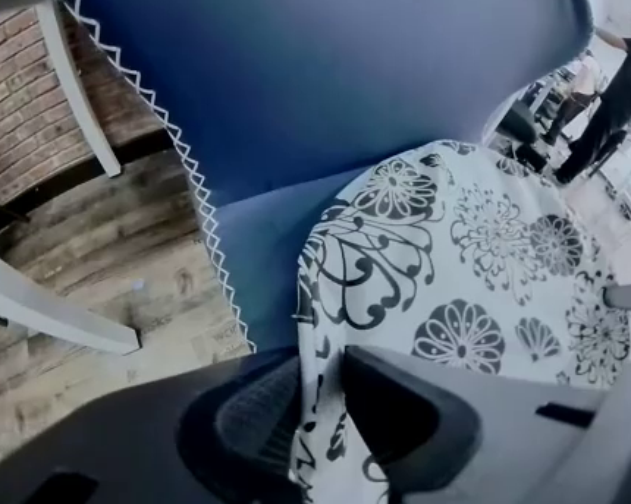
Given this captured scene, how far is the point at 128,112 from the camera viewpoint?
61.0cm

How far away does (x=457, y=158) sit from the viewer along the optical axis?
0.18 meters

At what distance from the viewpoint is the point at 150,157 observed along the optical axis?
2.536 feet

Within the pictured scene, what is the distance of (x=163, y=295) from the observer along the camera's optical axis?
55.9 centimetres

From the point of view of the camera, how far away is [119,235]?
600 millimetres

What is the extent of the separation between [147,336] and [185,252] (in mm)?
266

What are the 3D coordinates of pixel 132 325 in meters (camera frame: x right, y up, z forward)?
(-0.495, -0.209, 0.495)

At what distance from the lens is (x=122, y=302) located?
1.683ft

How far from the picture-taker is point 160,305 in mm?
545

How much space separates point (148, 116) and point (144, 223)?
1.505 feet

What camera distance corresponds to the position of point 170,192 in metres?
0.72

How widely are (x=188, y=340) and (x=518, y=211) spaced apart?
715mm

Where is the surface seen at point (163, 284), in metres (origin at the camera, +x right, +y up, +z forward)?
(-0.438, -0.101, 0.571)

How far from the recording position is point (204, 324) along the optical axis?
56.4 cm

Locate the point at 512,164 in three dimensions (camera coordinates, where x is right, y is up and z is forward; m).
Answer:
(0.224, 0.096, 0.188)
